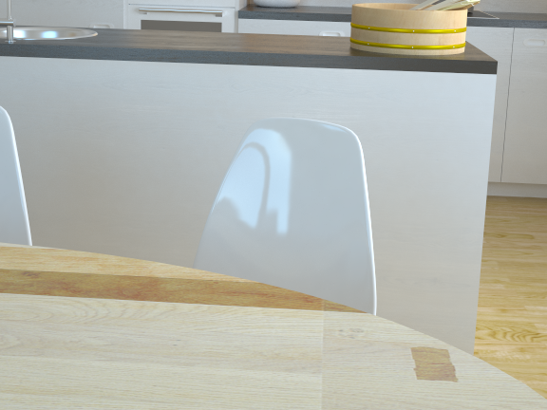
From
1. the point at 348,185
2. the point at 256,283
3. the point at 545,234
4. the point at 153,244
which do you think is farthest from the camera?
the point at 545,234

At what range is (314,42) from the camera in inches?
112

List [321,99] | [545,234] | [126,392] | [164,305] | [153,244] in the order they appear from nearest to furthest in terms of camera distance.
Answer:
[126,392], [164,305], [321,99], [153,244], [545,234]

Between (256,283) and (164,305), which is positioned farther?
(256,283)

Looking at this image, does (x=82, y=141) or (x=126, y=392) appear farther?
(x=82, y=141)

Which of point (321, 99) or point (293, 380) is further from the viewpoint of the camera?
point (321, 99)

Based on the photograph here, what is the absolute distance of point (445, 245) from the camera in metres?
2.66

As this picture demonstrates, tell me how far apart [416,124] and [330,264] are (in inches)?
35.9

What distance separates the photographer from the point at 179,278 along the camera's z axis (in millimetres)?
1383

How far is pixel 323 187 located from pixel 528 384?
1181 millimetres

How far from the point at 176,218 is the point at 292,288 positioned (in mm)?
951

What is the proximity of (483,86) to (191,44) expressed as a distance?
3.06 ft

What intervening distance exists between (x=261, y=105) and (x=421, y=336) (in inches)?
57.7

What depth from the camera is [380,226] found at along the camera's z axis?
2654 mm

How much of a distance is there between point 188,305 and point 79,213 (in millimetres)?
1514

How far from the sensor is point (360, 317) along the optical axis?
126 cm

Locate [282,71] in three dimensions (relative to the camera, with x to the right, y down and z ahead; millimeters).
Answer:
(28, -405, 2532)

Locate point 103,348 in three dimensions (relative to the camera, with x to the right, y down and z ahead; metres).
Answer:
(-0.23, 0.19, 1.14)

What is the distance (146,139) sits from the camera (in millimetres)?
2624

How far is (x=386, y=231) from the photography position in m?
2.66

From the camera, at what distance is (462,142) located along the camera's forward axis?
8.40 feet

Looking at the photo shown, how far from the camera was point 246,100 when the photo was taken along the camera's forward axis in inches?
101

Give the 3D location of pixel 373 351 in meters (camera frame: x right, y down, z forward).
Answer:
(0.14, 0.20, 1.16)
